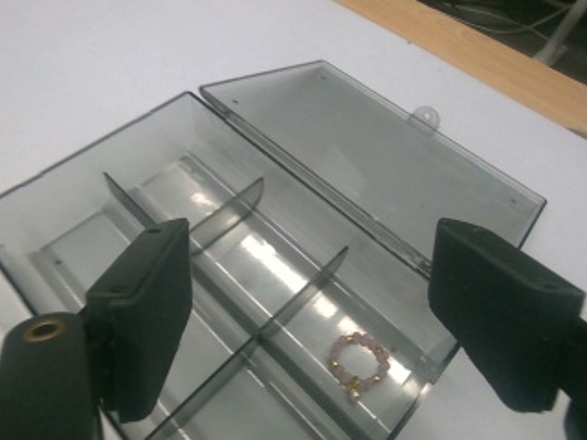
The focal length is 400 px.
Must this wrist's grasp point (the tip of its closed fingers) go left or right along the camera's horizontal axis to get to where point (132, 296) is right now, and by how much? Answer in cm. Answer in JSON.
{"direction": "left", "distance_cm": 2.8}

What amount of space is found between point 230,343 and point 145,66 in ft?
0.723

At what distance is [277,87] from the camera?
0.296m

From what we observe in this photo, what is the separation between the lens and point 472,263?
0.286 ft

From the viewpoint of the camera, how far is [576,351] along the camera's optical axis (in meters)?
0.070

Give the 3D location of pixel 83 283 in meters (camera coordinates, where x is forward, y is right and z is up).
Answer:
(0.195, -0.107, -0.032)

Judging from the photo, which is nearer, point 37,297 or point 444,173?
point 37,297

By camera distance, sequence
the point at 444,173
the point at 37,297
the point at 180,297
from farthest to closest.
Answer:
the point at 444,173, the point at 37,297, the point at 180,297

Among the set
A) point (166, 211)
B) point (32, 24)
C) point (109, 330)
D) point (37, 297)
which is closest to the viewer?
point (109, 330)

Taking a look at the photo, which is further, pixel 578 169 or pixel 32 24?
pixel 32 24

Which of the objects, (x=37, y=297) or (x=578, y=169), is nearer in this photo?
(x=37, y=297)

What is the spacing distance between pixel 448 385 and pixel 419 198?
10.7 cm

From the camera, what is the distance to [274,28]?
33.7 cm

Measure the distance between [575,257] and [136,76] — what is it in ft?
1.017

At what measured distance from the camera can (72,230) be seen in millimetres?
210

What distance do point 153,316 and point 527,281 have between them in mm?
68

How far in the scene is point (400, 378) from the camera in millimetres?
186

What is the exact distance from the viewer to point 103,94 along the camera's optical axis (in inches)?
10.78

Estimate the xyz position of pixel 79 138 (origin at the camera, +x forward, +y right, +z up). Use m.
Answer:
(0.249, -0.139, 0.053)

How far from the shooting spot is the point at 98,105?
0.877 ft

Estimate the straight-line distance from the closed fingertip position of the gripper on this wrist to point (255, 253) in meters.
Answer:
0.104

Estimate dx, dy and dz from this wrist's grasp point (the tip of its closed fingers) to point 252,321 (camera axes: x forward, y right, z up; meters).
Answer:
(0.077, -0.021, -0.042)

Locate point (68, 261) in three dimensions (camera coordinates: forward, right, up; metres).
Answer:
(0.201, -0.118, -0.022)

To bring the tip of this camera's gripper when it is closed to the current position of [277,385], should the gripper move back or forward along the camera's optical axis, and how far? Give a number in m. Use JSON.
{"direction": "forward", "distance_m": 0.065}

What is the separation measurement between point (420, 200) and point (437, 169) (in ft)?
0.099

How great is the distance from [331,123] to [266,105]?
48mm

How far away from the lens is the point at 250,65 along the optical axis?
1.011 feet
